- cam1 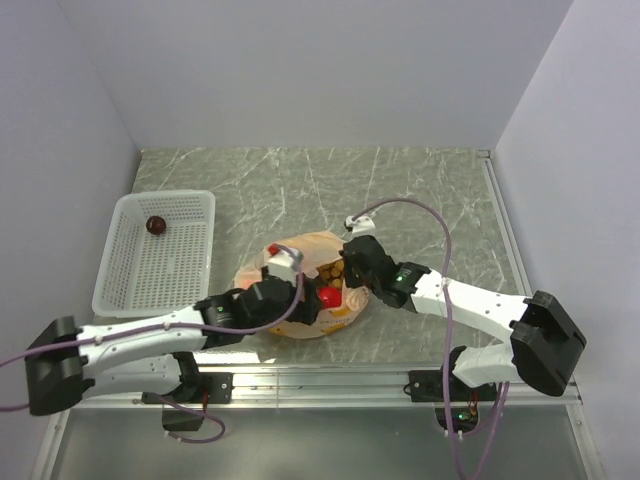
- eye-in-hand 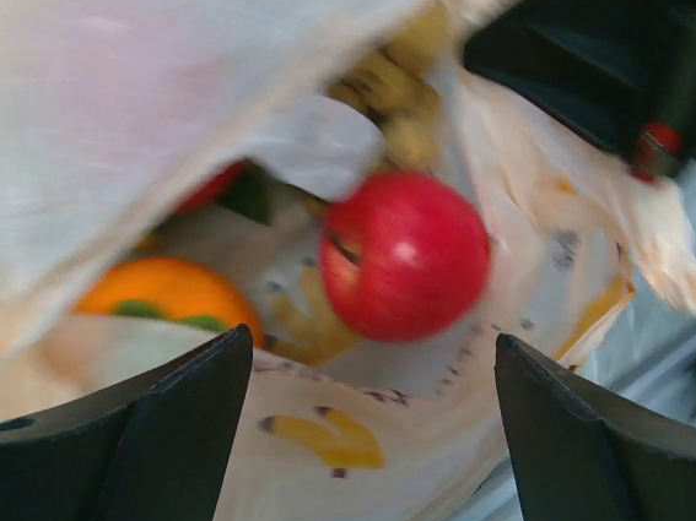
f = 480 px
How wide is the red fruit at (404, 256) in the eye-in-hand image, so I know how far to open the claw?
About 3.0 inches, judging by the image.
